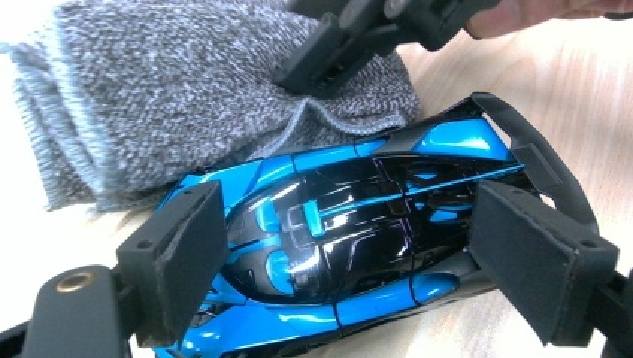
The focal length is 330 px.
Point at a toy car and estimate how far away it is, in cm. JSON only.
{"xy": [348, 214], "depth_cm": 9.8}
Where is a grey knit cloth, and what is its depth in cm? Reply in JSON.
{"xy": [150, 99], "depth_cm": 10.8}
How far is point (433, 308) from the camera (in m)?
0.110
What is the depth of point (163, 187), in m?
0.119
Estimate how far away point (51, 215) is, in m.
0.131
